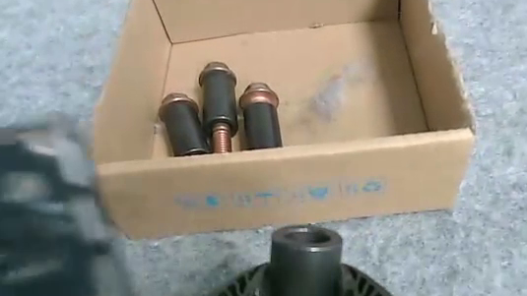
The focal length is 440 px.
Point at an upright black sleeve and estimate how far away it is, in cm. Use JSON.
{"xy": [303, 295], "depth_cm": 11.5}
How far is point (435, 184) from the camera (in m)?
0.19
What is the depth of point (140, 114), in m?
0.23
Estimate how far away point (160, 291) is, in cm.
19.1
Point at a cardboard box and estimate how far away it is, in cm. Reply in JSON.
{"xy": [286, 193], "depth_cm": 18.3}
